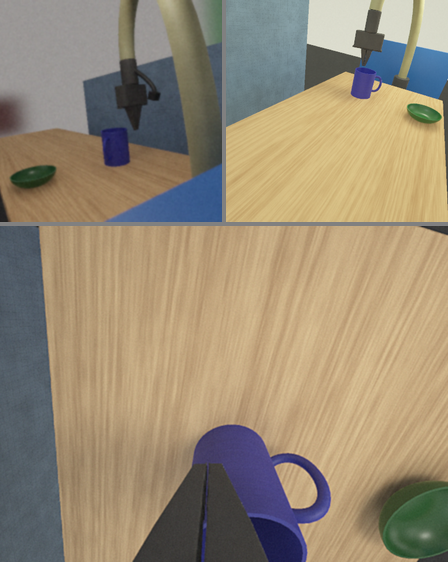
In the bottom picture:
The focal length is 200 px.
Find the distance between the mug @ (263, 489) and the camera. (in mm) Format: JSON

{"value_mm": 138}

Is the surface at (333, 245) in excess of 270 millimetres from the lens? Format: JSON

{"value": false}

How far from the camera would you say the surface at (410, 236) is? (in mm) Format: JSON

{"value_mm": 168}

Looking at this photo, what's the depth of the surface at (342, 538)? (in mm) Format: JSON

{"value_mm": 292}

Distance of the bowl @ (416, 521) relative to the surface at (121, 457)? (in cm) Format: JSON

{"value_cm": 40.7}

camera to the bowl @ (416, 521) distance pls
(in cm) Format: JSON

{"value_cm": 27.9}

